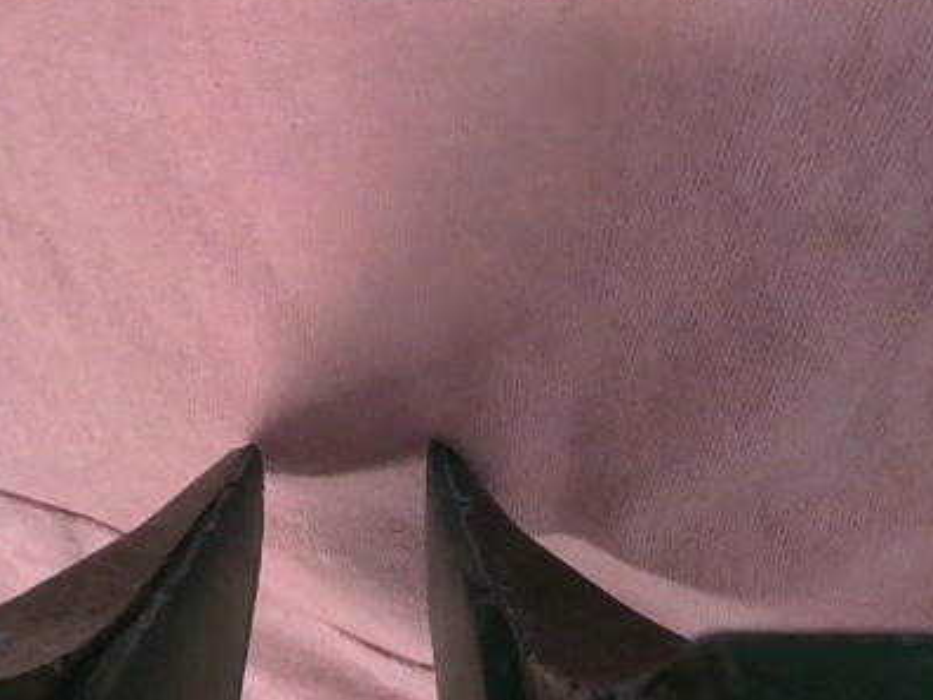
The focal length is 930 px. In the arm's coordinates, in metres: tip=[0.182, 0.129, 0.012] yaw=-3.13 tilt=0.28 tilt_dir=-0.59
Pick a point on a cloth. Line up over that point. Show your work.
Cloth: at (630, 147)
Where the gripper would land: (341, 470)
Gap right in the picture ≈ 0.035 m
Gap up in the picture ≈ 0.062 m
Picture right, in the arm's axes = (cos(yaw), sin(yaw)) = (cos(-3.13), sin(-3.13)) = (-1.000, -0.012)
Picture up, in the arm's axes = (-sin(yaw), cos(yaw)) = (0.012, -1.000)
Move = gap right × picture right + gap up × picture up = 0.035 × (-1.000, -0.012) + 0.062 × (0.012, -1.000) = (-0.034, -0.062) m
Goal = tip + move = (0.182, 0.129) + (-0.034, -0.062) = (0.148, 0.067) m
Distance to move = √((-0.034)² + (-0.062)²) = 0.071 m
Lined up before the move (within 0.02 m)? 0.071 ≥ 0.02, so no
